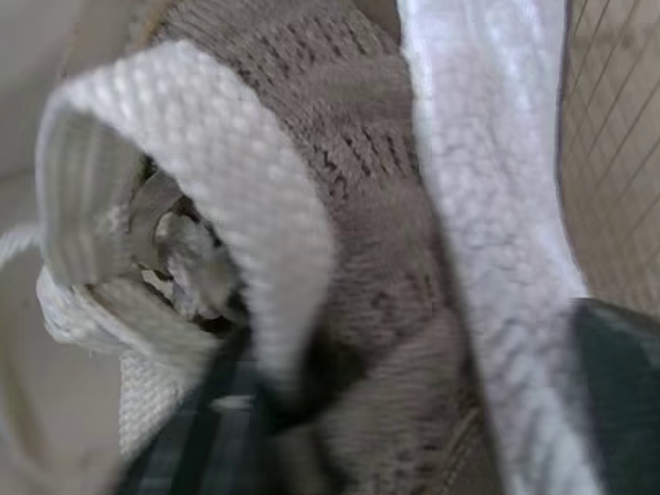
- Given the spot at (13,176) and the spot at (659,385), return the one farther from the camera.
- the spot at (13,176)
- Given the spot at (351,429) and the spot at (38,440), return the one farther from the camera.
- the spot at (38,440)
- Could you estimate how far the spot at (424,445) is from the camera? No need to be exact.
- 3 inches
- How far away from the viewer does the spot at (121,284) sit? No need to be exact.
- 4 inches
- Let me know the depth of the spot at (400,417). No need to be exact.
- 3 inches
